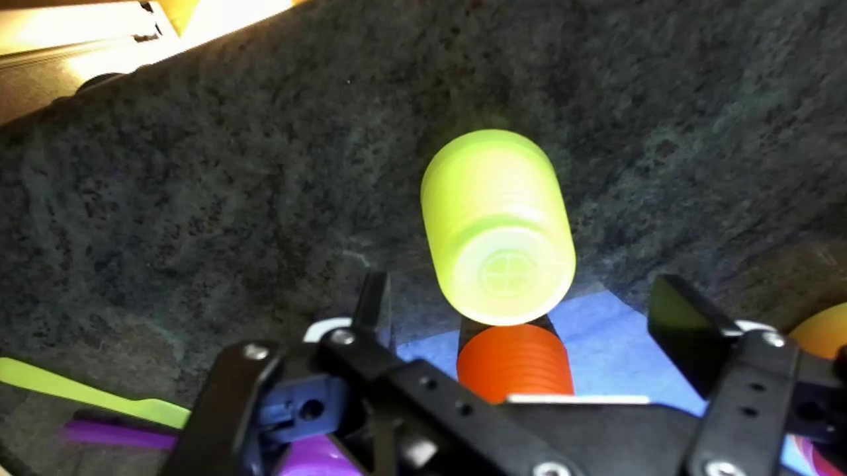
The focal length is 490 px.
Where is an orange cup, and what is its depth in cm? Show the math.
Pixel: (513, 357)
Edges: (457, 370), (566, 356)
Apparent size = √((566 − 457)² + (370 − 356)²) = 110 px
True size ≈ 6.7 cm
Depth = focal length × true size ÷ apparent size = 490 × 6.7 ÷ 110 = 29.8 cm
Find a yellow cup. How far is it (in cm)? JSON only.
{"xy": [492, 203], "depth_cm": 19.4}
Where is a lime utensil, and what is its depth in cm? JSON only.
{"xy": [22, 374], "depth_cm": 33.4}
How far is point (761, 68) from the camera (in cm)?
23.8
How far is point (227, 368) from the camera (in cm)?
10.2
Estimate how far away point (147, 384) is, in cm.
34.3
